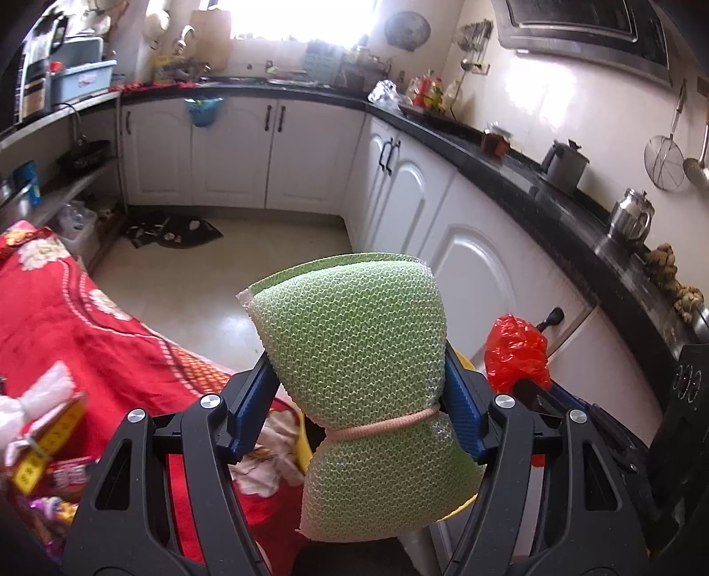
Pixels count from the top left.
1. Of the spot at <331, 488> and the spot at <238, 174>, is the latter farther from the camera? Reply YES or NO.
YES
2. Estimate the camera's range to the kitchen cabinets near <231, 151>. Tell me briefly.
I'd estimate 1090 millimetres.
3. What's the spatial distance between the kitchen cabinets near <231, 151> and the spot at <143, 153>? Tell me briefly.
It's about 497 millimetres.
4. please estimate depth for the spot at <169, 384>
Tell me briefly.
189 millimetres.
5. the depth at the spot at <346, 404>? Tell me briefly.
89 millimetres, roughly.
